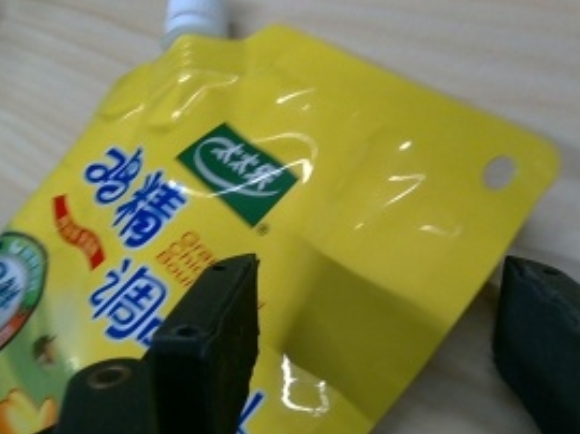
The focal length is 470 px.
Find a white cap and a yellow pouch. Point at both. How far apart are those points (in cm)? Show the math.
White cap: at (194, 16), depth ~ 14.8 cm
Yellow pouch: at (261, 149), depth ~ 12.9 cm
Offset across the image ~ 5.3 cm
Depth offset = 14.8 - 12.9 = 1.9 cm
Straight-line distance = sqrt(offset across the image**2 + depth offset**2) = sqrt(5.3**2 + 1.9**2) = 5.6 cm
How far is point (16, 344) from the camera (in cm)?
13.3
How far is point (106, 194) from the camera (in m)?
0.141
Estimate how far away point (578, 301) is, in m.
0.073
